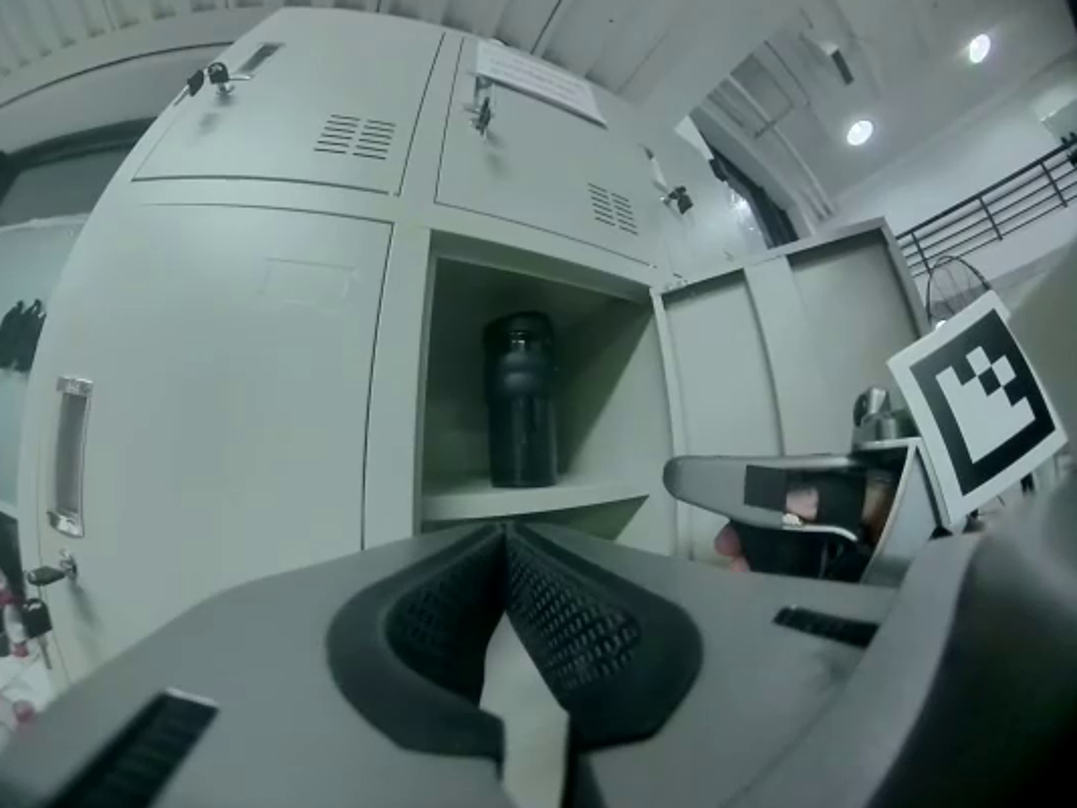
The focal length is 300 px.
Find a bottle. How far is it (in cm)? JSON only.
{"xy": [519, 397], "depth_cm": 32.0}
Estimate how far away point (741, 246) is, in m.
0.492
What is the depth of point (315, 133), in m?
0.217
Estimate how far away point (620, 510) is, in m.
0.365
